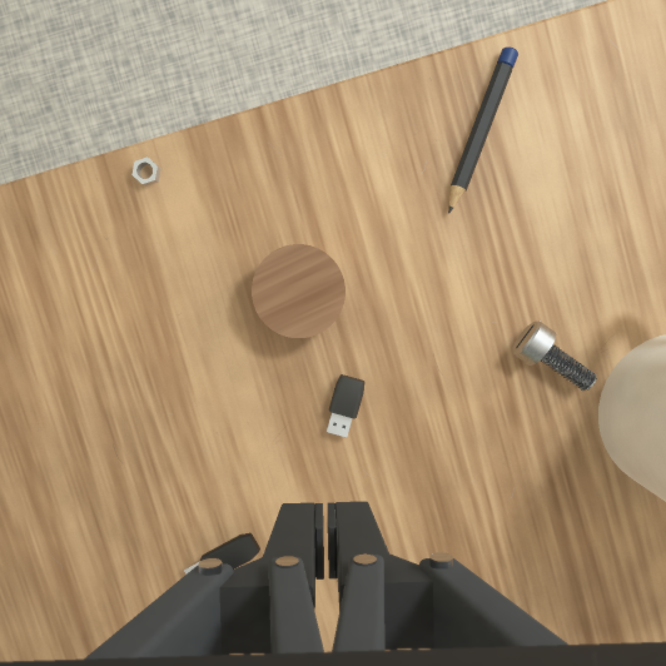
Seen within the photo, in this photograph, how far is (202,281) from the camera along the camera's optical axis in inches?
13.63

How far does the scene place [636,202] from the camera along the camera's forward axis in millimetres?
338

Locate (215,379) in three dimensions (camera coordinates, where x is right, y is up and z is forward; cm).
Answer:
(-6.7, -2.7, 35.1)

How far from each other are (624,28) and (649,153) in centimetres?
6.8

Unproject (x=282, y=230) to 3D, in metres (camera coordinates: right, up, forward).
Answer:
(-0.028, 0.057, 0.343)

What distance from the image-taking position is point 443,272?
13.51 inches

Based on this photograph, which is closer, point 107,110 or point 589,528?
point 589,528

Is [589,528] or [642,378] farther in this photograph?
[589,528]

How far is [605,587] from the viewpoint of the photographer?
35.6 centimetres

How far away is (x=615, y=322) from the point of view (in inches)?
13.53

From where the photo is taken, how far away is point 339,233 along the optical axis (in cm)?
34.3

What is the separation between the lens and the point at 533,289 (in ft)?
1.12

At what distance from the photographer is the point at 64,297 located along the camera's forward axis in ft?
1.14

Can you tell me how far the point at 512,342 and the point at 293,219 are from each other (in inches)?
5.54

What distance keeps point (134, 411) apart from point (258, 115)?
18.0 centimetres

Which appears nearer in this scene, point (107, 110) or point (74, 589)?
point (74, 589)

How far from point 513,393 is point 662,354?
78 mm
